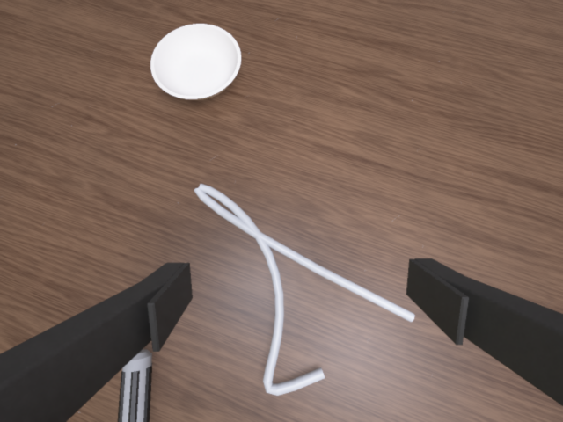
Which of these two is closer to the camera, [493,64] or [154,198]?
[154,198]

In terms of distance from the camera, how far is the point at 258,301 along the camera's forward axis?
19.9cm

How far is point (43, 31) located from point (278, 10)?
0.806ft

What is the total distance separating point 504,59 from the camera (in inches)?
9.82

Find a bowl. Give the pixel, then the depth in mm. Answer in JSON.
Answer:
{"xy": [195, 61], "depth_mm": 249}

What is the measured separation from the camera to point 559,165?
0.730 feet

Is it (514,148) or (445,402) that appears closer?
(445,402)

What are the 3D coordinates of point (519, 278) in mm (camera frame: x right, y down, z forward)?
(187, 53, 201)

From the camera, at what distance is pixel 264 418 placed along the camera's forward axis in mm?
181

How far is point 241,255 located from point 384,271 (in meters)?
0.116

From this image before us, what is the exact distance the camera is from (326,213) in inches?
8.48

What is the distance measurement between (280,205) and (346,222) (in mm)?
57

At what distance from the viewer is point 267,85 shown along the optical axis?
246mm

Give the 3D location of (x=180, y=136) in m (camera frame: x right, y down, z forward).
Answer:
(-0.092, -0.068, 0.235)

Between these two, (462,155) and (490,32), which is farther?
(490,32)

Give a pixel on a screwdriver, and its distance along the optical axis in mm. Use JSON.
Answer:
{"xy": [135, 389], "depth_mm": 170}

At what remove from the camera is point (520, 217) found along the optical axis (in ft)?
0.696

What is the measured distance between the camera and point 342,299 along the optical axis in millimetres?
199

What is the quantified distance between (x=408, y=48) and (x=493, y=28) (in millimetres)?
91
